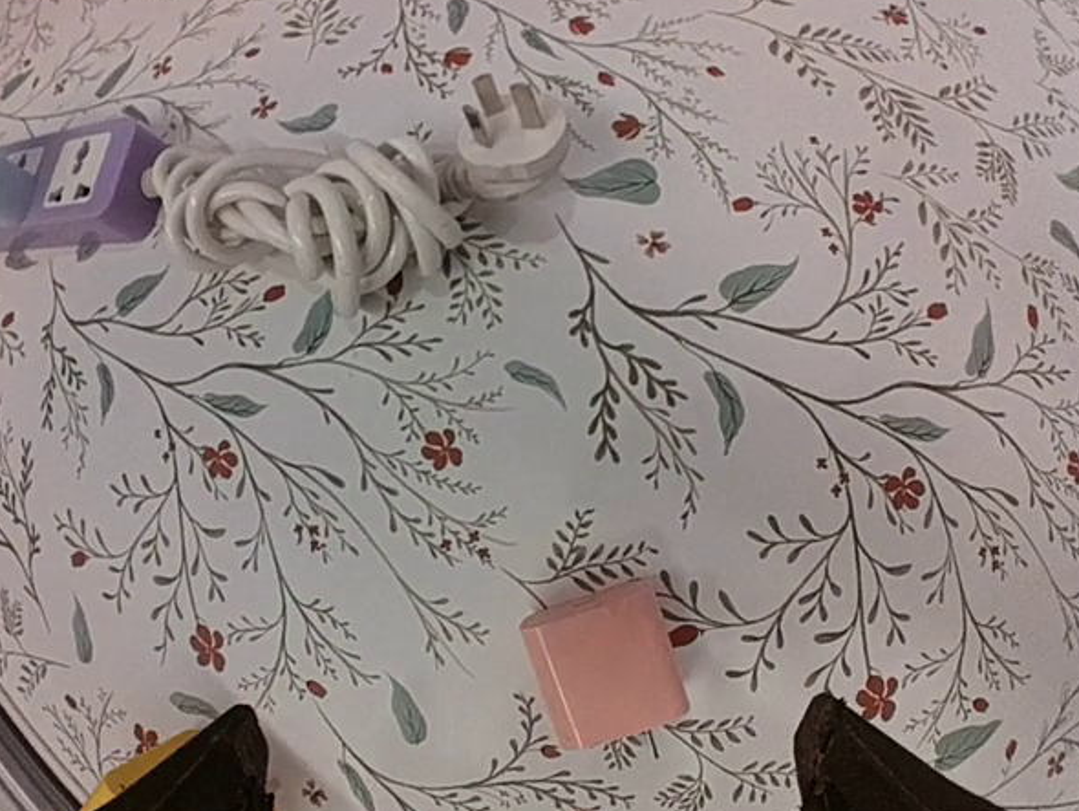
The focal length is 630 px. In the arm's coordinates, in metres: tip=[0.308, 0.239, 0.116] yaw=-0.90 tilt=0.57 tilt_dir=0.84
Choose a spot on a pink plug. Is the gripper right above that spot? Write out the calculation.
Pink plug: pixel (600, 647)
Where the gripper would land: (560, 640)
Error right in the image: about 0.012 m
Error up in the image: about -0.002 m
Image right, in the arm's axes = (cos(yaw), sin(yaw)) = (cos(-0.90), sin(-0.90)) = (0.622, -0.783)
Image up, in the arm's axes = (-sin(yaw), cos(yaw)) = (0.783, 0.622)
Move = error right * image right + error up * image up = 0.012 * (0.622, -0.783) + (-0.002) * (0.783, 0.622) = (0.006, -0.011) m
Goal = tip + move = (0.308, 0.239) + (0.006, -0.011) = (0.314, 0.228) m
Distance to move = sqrt(0.006^2 + (-0.011)^2) = 0.013 m
Lined up (within 0.02 m)? 0.013 < 0.02, so yes
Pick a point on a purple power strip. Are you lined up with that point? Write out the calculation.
Purple power strip: pixel (88, 202)
Where the gripper would land: (560, 640)
Error right in the image: about -0.188 m
Error up in the image: about 0.163 m
Image right, in the arm's axes = (cos(yaw), sin(yaw)) = (cos(-0.90), sin(-0.90)) = (0.622, -0.783)
Image up, in the arm's axes = (-sin(yaw), cos(yaw)) = (0.783, 0.622)
Move = error right * image right + error up * image up = -0.188 * (0.622, -0.783) + 0.163 * (0.783, 0.622) = (0.011, 0.249) m
Goal = tip + move = (0.308, 0.239) + (0.011, 0.249) = (0.319, 0.488) m
Distance to move = sqrt(0.011^2 + 0.249^2) = 0.249 m
Lined up (within 0.02 m)? 0.249 >= 0.02, so no
